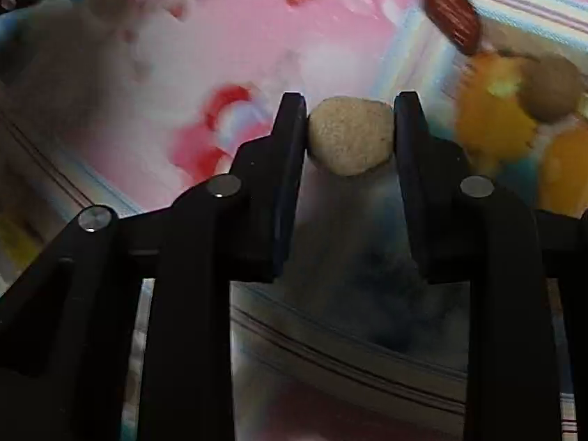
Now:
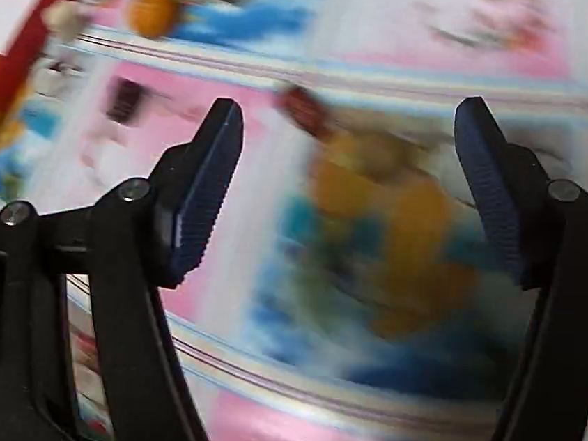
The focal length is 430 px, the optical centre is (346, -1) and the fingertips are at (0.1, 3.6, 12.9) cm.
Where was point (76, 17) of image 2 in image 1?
out of view
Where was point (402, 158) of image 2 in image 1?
[571, 98]
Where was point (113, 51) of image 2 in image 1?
out of view
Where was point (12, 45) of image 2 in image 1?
out of view
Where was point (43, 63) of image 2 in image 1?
out of view
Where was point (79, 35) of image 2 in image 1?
out of view
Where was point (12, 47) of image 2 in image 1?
out of view
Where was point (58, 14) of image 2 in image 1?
out of view
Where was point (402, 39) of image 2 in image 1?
out of view
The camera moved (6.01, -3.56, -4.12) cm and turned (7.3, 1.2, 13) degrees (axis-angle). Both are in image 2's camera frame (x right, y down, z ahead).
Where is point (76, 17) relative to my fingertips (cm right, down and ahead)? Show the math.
Same point in image 1: out of view, so can't triangulate
Estimated depth ≈ 26.7 cm
Right of the camera ≈ -19.5 cm
Down from the camera ≈ 1.4 cm
From the fingertips = (right, down, depth) - fingertips = (-19.5, 1.4, 26.7) - (0.1, 3.6, 12.9) = (-19.6, -2.2, 13.8) cm
Between the fingers? no
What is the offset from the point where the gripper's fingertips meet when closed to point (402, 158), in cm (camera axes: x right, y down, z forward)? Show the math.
Same point in image 1: (571, 98)
Lens distortion: too large to triangulate
Estimated depth ≈ 18.0 cm
Right of the camera ≈ 2.5 cm
Down from the camera ≈ 7.1 cm
From the fingertips = (right, down, depth) - fingertips = (2.5, 7.1, 18.0) - (0.1, 3.6, 12.9) = (2.4, 3.5, 5.1) cm
Between the fingers? no
